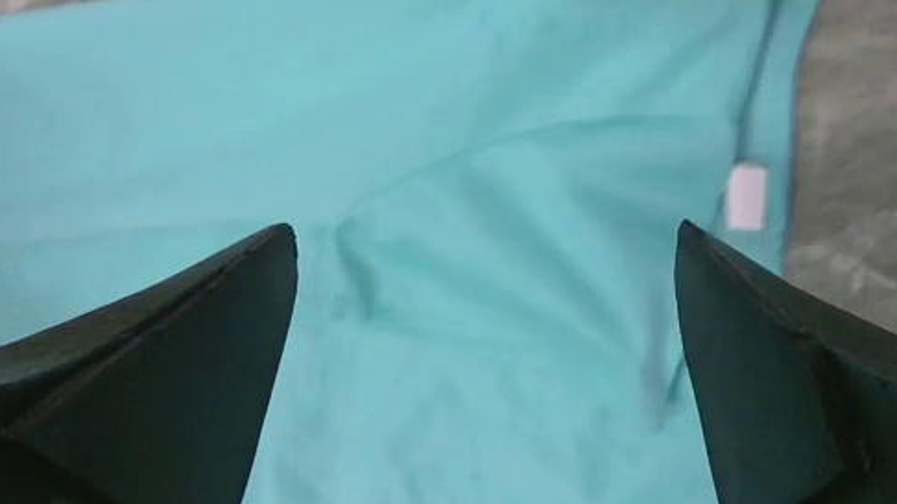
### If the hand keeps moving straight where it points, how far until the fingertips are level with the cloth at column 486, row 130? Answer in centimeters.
12.8 cm

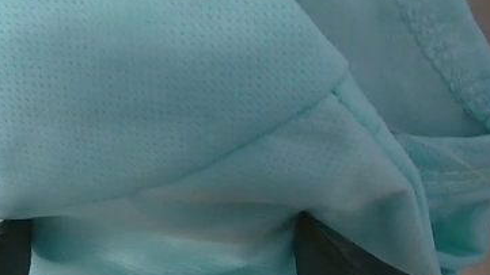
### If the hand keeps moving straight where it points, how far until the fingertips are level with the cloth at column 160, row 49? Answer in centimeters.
1.4 cm

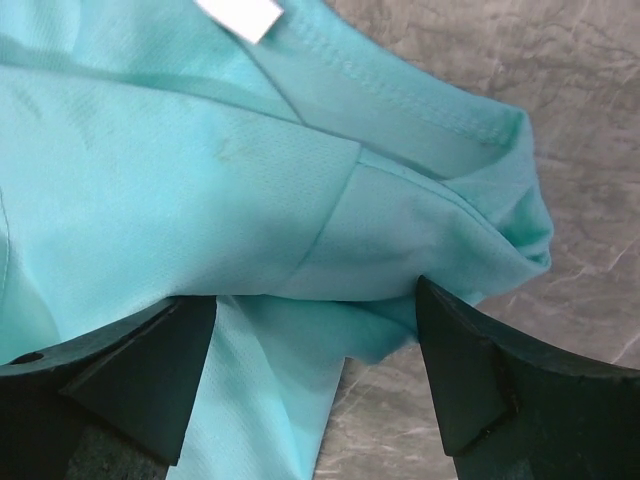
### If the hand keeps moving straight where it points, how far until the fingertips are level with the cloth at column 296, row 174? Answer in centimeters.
1.4 cm

